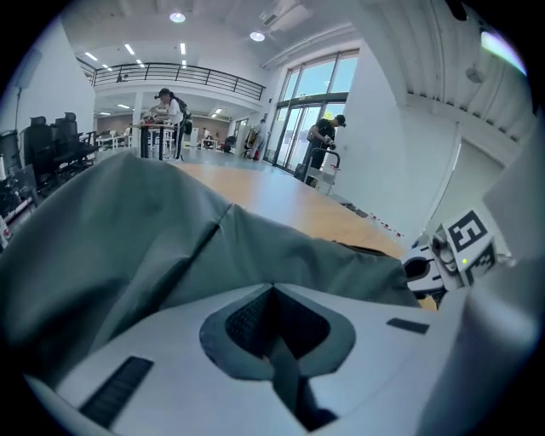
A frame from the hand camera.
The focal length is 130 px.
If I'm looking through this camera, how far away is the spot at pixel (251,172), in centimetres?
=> ~71.0 centimetres
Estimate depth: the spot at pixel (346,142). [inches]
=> ~91.5 inches
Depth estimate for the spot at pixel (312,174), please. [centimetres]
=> ~191.6 centimetres
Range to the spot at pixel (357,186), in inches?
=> ~89.4 inches
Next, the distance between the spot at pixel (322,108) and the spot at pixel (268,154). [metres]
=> ~2.793 metres
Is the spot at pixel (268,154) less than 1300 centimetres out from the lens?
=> yes
